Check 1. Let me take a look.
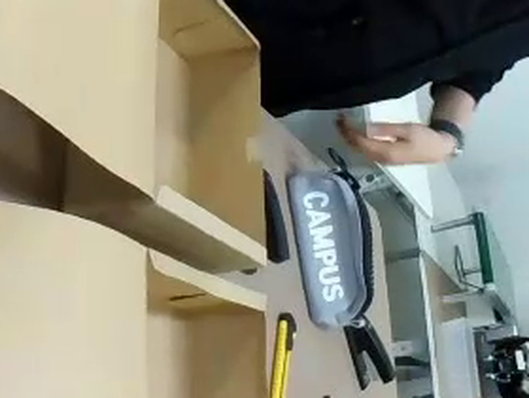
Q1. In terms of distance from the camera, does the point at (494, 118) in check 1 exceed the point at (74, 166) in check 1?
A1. yes

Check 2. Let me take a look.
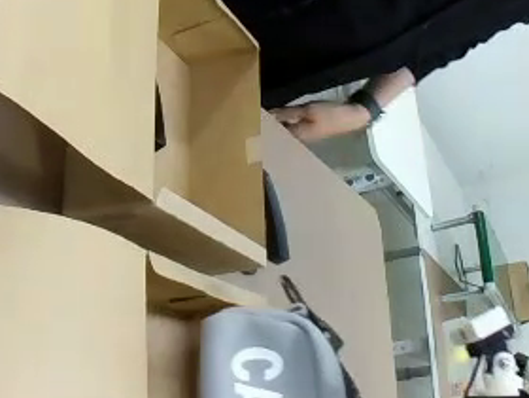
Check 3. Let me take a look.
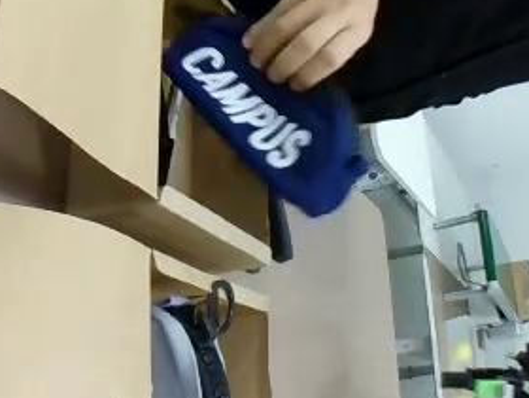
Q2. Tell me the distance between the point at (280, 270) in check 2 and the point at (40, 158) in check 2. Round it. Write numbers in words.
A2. forty-two centimetres

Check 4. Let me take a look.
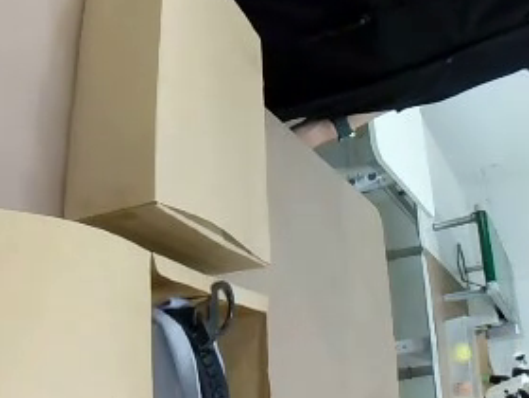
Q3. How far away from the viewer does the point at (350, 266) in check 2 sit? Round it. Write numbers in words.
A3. one hundred nine centimetres

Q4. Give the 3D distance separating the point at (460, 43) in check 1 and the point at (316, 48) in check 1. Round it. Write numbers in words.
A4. nineteen centimetres

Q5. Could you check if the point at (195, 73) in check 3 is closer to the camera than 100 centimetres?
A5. yes

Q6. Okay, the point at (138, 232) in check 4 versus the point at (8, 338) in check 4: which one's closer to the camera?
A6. the point at (8, 338) in check 4

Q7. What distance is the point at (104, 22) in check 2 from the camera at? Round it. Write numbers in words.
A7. forty-three centimetres

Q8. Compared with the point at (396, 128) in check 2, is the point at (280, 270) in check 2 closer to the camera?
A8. yes

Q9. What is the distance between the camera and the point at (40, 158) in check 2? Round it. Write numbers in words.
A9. forty-nine centimetres

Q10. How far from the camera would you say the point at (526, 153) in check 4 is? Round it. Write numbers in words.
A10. three hundred forty-one centimetres

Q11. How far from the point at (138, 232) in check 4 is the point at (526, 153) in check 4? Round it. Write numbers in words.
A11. three hundred twenty-seven centimetres

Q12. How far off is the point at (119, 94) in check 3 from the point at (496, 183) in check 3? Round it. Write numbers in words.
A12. three hundred thirty-eight centimetres

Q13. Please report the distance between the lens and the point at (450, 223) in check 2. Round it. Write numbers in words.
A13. two hundred twenty-four centimetres

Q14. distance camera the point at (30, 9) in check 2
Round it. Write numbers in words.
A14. thirty-five centimetres

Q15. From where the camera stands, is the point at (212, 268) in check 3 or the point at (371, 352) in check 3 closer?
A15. the point at (212, 268) in check 3

